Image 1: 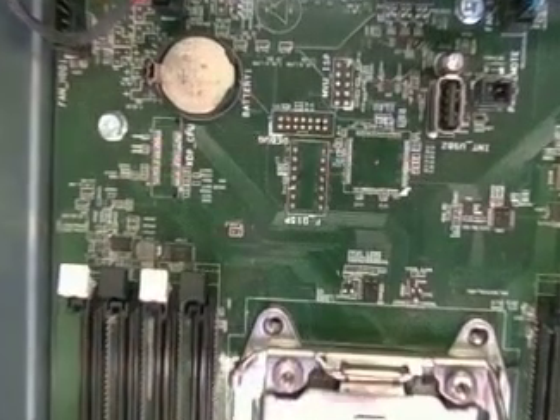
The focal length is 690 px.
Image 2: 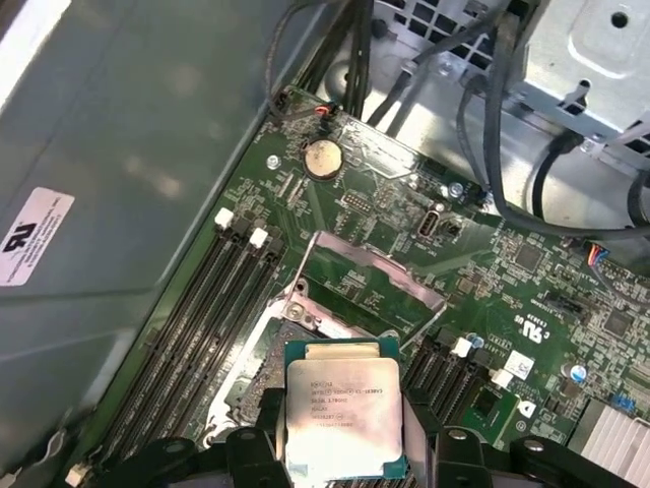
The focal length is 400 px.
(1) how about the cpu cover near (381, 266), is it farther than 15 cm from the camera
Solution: Yes
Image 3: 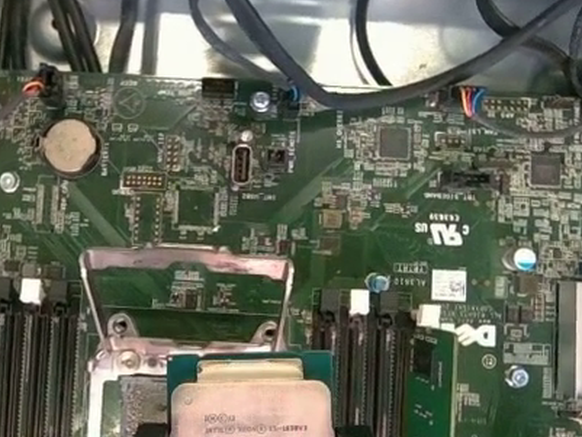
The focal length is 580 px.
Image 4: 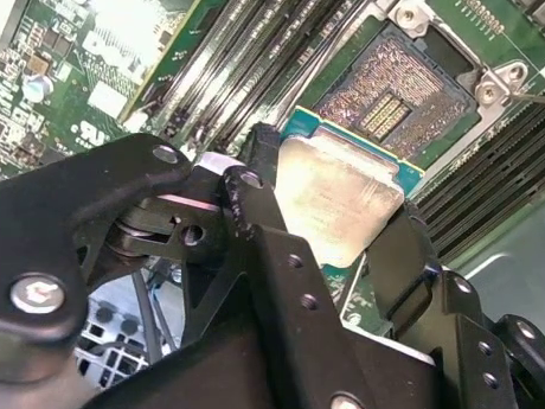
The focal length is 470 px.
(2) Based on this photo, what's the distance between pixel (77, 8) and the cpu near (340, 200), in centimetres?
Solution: 12.5 cm
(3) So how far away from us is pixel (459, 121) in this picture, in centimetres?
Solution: 19.5 cm
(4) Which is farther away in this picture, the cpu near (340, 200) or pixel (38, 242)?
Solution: The cpu near (340, 200)
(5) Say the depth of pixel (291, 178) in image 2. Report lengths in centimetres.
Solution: 22.1 cm
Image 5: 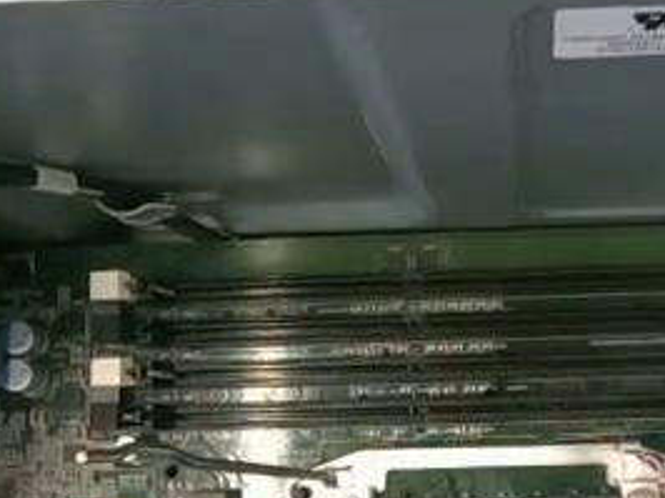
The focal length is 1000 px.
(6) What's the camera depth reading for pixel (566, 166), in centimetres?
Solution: 19.7 cm
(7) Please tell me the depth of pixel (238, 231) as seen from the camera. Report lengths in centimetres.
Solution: 25.5 cm
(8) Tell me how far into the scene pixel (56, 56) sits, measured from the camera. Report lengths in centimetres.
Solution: 15.3 cm
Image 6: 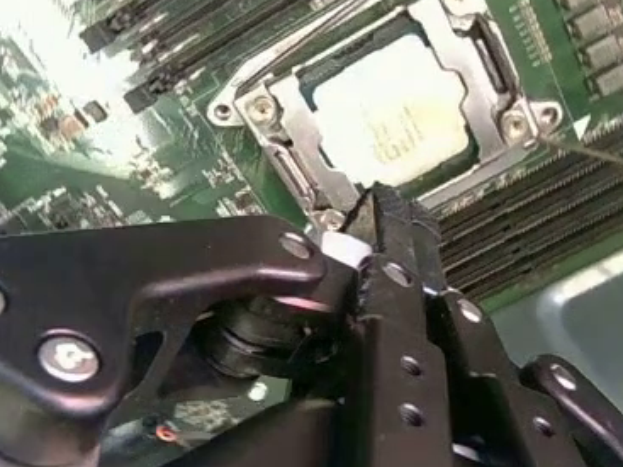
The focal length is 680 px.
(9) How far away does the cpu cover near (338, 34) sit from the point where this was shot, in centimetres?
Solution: 21.1 cm
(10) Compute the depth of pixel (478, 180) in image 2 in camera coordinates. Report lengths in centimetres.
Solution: 23.1 cm
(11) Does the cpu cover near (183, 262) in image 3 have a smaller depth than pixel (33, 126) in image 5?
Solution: No
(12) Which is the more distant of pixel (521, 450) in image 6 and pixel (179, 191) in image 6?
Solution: Pixel (179, 191) in image 6
